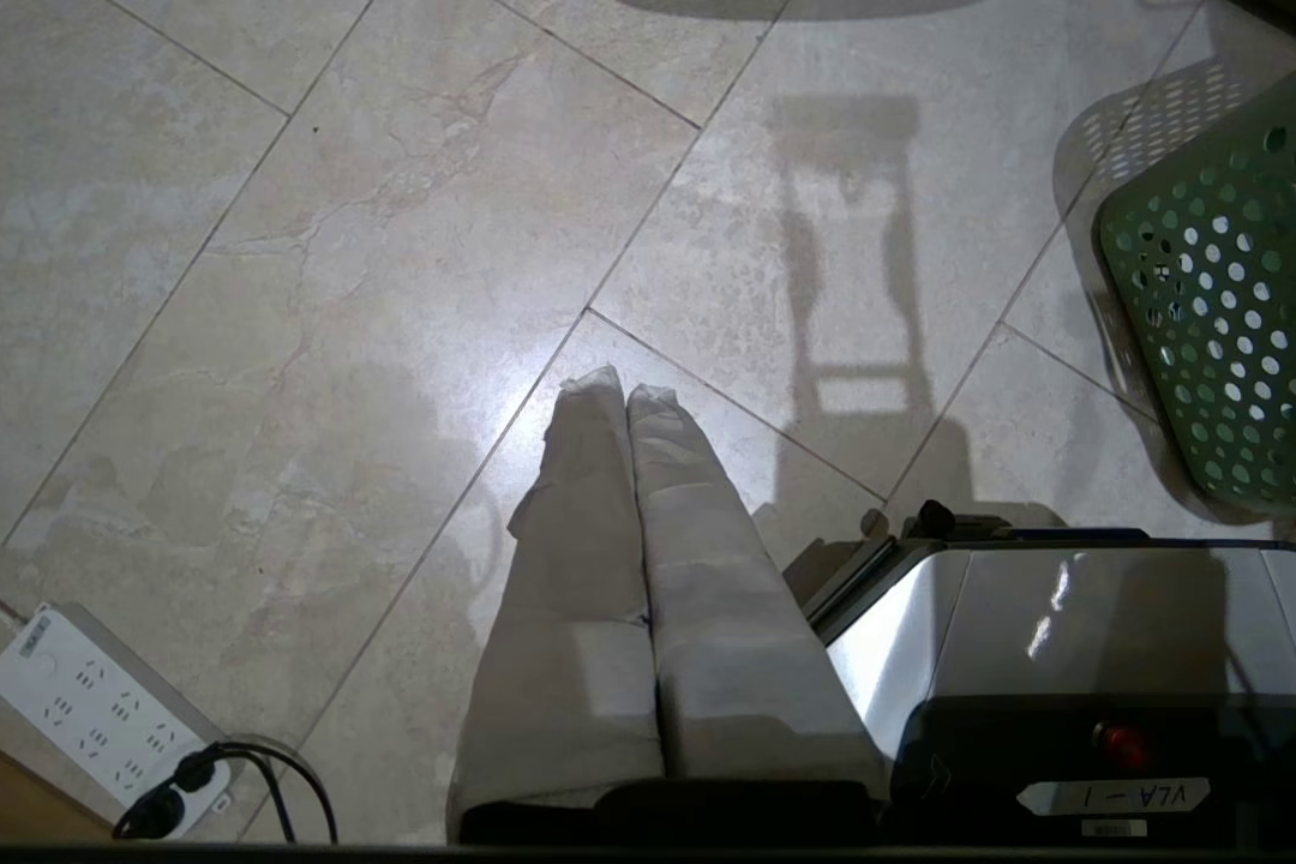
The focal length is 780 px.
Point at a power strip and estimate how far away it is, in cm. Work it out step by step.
Position in the image: (69, 676)
Endpoints: (21, 632), (173, 770)
Size in the image = sqrt((173 - 21)^2 + (770 - 632)^2) = 205 px
Actual size ≈ 18.3 cm
Depth = focal length * actual size / size in the image = 780 * 18.3 / 205 = 69.6 cm
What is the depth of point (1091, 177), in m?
0.735
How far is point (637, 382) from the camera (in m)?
0.728
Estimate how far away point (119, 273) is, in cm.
72.6
